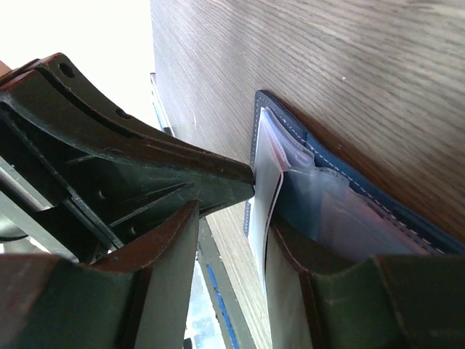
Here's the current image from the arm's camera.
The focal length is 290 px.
**Sliding the holder @ x=363, y=182 straight sideways out of the frame, which way is the shorter trip, right or left?**
Right.

**Suppose the image is cut down the middle and the two halves trade places. Would the part of the holder @ x=363, y=182 then sit in the right-hand half?**
No.

